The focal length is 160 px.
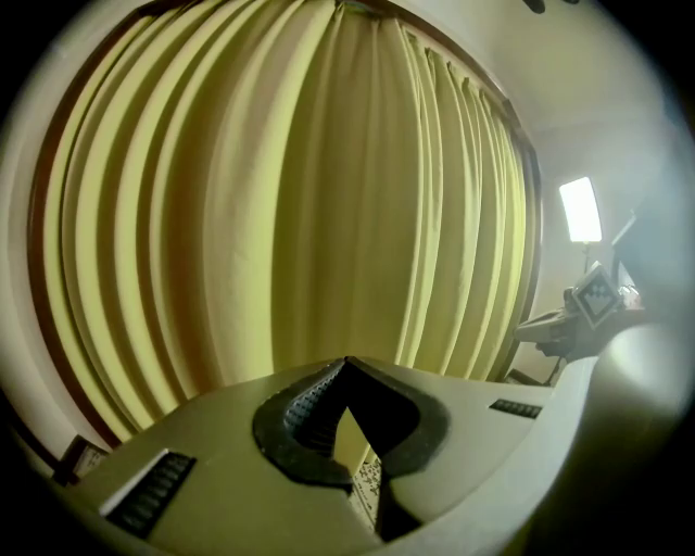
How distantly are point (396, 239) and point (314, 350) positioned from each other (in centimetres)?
37.9

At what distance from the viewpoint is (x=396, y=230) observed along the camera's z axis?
0.396 meters

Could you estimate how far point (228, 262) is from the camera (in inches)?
10.90

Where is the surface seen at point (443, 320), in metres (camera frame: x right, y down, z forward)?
(0.403, 0.192, 0.600)

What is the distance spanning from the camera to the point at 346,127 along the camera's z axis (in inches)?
14.21

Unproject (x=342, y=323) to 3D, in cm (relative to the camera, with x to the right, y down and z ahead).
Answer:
(-0.7, 13.2, 43.0)

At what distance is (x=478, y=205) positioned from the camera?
0.563 meters

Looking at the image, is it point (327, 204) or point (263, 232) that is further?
point (327, 204)

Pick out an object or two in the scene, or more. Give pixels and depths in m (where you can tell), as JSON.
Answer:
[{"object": "bright lamp", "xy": [578, 210]}, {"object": "curtain", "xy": [325, 216], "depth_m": 0.404}]

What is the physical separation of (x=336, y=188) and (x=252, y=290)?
0.316 metres

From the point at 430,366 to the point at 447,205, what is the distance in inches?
26.75

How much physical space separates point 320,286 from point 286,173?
30.3 cm

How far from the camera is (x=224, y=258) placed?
0.890ft

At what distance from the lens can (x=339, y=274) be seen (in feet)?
1.377

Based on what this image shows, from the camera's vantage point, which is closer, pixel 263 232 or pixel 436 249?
pixel 263 232

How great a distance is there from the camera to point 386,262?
40.7 centimetres

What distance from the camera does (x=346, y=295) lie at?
1.389 ft

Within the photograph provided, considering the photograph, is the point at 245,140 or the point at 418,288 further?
the point at 418,288
